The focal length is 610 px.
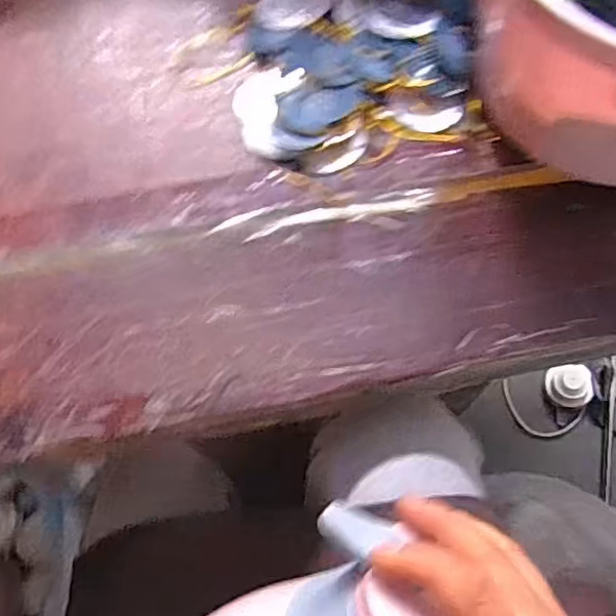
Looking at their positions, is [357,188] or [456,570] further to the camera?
[357,188]

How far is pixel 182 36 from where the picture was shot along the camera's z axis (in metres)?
0.490

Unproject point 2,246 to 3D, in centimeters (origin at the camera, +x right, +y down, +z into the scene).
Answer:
(-20.3, -4.1, 43.4)

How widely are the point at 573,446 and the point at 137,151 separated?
2.981 ft

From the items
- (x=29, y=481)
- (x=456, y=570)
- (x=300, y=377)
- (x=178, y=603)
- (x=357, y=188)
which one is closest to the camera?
(x=456, y=570)

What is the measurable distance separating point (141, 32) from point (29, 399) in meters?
0.292

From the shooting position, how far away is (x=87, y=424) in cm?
38.6

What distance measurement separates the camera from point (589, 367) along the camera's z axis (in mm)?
1046

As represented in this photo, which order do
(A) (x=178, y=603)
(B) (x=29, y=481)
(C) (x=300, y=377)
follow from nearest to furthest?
(C) (x=300, y=377) → (A) (x=178, y=603) → (B) (x=29, y=481)

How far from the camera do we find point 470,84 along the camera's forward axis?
1.422 feet

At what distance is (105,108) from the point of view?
0.467 m

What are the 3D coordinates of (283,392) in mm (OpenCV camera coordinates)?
(-13, 52, 383)

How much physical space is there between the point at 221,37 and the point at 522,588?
17.06 inches

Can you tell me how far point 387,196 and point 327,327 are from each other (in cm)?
10.5

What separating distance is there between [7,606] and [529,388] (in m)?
0.858

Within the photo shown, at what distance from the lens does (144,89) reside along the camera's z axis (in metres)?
0.471

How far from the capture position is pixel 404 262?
40.9 cm

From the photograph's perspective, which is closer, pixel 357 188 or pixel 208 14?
pixel 357 188

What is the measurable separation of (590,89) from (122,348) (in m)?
0.322

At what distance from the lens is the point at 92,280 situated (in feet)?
1.375

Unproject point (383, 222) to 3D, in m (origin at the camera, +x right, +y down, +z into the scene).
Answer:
(0.054, -0.059, 0.420)

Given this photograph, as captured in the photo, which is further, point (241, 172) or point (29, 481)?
point (29, 481)

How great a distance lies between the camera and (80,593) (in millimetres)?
484
